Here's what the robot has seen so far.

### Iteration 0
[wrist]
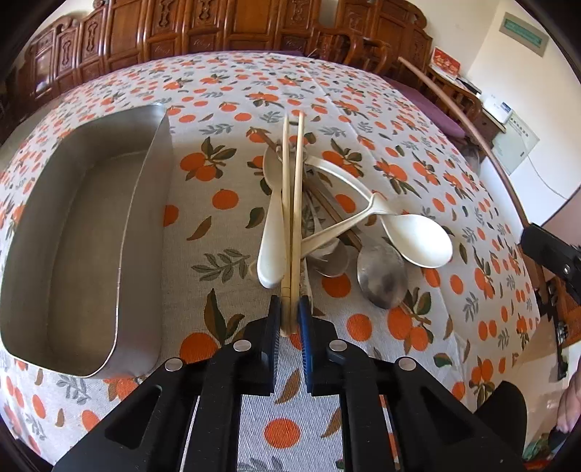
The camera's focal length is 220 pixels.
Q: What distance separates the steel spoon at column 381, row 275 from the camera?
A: 5.8 inches.

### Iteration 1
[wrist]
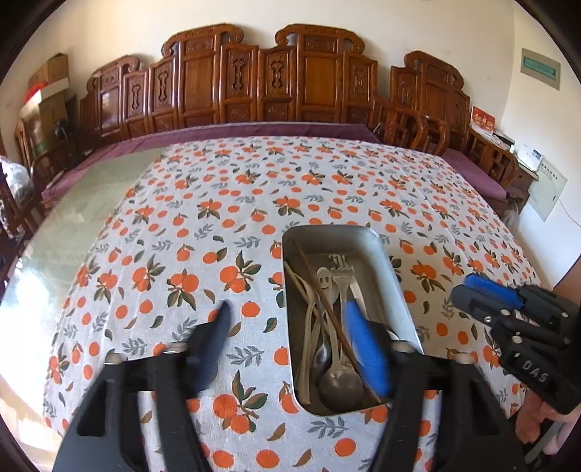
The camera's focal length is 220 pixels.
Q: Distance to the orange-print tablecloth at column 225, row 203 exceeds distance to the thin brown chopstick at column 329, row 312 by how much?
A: 6.1 inches.
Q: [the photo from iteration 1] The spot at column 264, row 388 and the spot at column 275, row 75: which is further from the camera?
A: The spot at column 275, row 75.
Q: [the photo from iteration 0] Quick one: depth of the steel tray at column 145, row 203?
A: 4.3 inches.
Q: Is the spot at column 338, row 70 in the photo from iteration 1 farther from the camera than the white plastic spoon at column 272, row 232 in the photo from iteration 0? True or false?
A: True.
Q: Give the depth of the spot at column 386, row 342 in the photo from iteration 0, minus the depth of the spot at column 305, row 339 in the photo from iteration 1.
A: -2.9 inches.
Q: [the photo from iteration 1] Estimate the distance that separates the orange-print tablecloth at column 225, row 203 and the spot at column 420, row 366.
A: 15.0 inches.
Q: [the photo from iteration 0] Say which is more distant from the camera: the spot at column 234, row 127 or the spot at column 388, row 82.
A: The spot at column 388, row 82.
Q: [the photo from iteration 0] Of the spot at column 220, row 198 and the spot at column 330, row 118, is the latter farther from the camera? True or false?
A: True.
